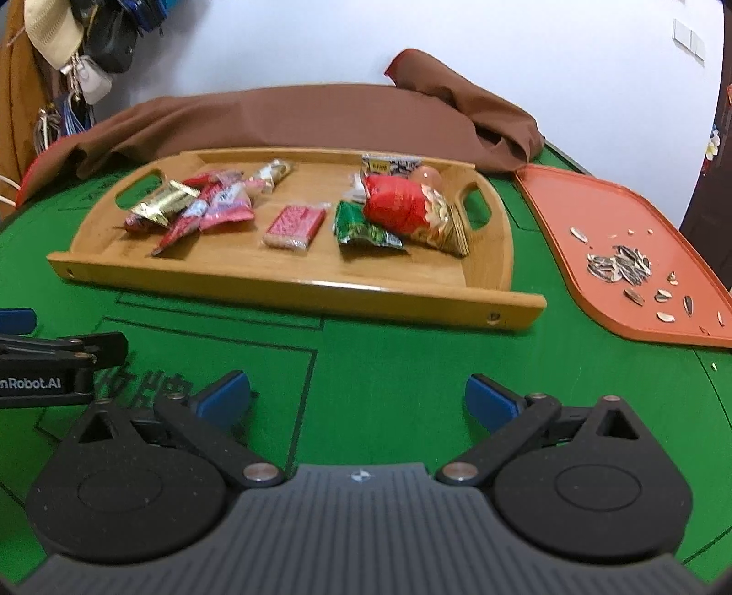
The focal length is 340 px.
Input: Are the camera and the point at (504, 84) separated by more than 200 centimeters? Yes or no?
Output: No.
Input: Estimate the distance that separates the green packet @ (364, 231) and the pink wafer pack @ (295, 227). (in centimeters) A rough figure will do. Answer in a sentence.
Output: The distance separating the green packet @ (364, 231) and the pink wafer pack @ (295, 227) is roughly 6 centimeters.
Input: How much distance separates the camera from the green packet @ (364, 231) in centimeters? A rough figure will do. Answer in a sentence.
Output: The camera is separated from the green packet @ (364, 231) by 23 centimeters.
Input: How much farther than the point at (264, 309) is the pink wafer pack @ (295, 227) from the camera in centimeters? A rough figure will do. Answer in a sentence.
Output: In this image, the pink wafer pack @ (295, 227) is behind the point at (264, 309) by roughly 5 centimeters.
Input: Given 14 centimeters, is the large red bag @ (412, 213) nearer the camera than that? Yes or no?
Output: No.
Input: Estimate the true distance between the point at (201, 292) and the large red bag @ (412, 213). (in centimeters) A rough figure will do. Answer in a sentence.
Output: The Euclidean distance from the point at (201, 292) to the large red bag @ (412, 213) measures 15 centimeters.
